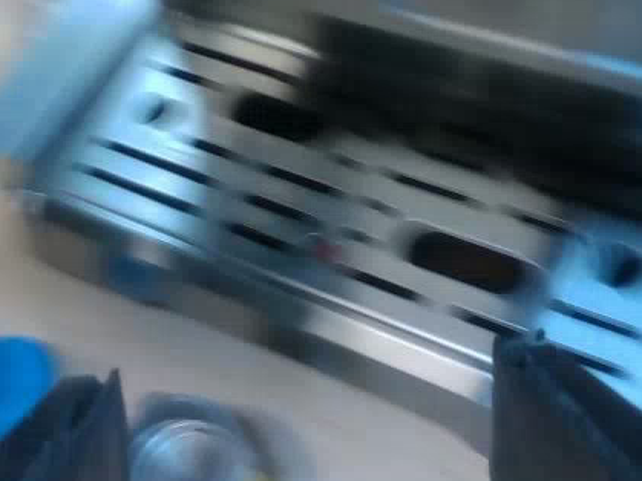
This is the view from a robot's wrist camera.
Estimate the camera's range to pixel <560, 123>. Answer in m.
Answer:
0.392m.
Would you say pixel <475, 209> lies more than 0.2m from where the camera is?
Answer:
Yes.
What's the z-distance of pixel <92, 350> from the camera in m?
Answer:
0.447m.
